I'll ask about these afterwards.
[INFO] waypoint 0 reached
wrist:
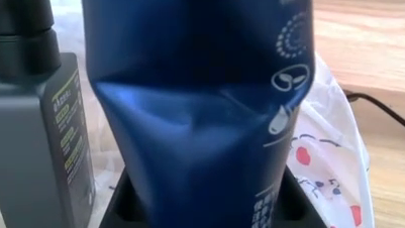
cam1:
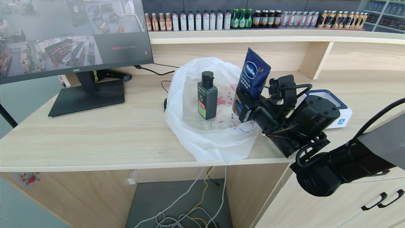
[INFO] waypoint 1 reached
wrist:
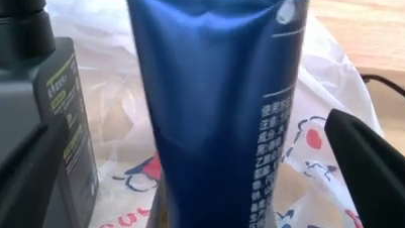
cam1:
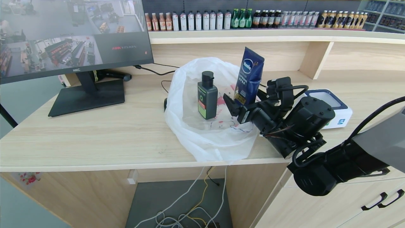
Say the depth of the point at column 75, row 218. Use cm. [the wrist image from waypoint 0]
16.6 cm
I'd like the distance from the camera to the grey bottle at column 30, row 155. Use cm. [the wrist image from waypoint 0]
14.0 cm
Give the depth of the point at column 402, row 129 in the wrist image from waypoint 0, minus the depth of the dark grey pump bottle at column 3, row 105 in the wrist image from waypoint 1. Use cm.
20.7 cm
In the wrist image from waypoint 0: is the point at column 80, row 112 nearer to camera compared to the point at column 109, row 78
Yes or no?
no
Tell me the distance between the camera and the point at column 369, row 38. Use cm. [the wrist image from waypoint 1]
40.3 cm
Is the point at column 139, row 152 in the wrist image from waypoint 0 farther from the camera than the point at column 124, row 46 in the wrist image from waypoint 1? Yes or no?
no
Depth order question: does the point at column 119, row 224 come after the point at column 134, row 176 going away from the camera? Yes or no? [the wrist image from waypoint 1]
no
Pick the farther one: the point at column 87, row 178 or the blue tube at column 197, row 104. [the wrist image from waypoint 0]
the point at column 87, row 178
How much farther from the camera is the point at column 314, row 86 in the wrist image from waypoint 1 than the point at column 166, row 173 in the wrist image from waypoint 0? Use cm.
13.5 cm
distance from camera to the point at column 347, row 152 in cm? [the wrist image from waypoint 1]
11.2 cm
